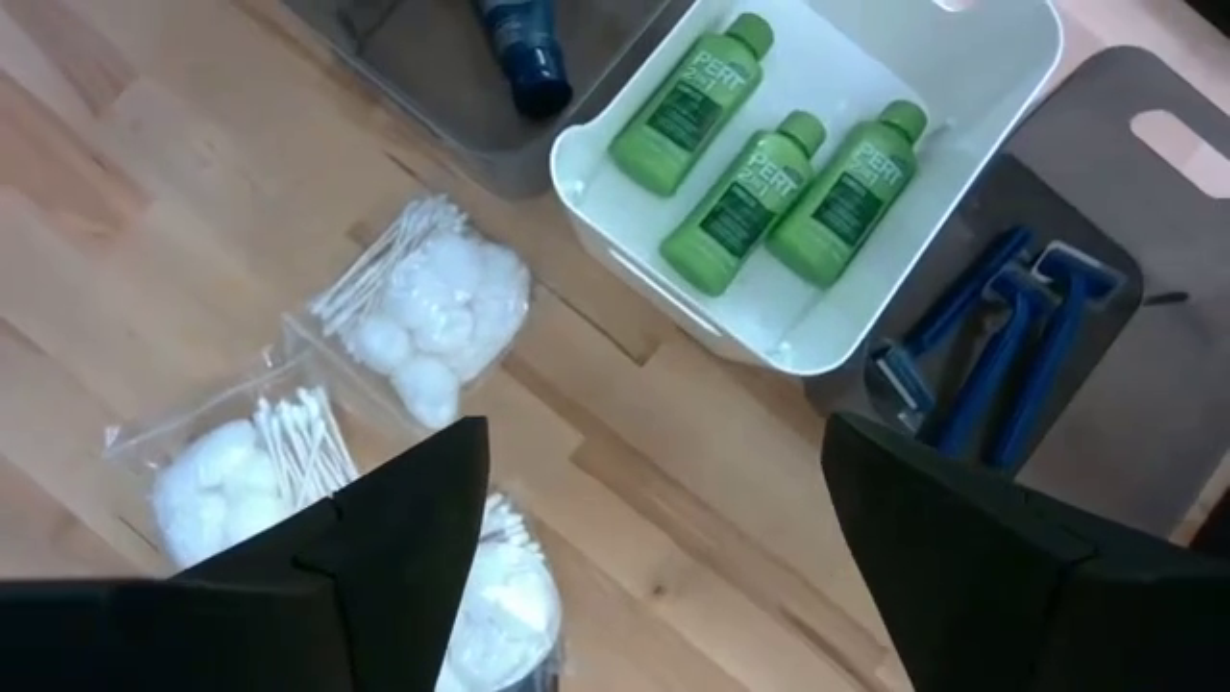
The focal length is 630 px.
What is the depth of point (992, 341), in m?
0.309
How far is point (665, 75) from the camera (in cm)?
29.6
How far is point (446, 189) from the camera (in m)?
0.315
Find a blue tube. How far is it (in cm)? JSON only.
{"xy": [531, 35], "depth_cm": 29.3}
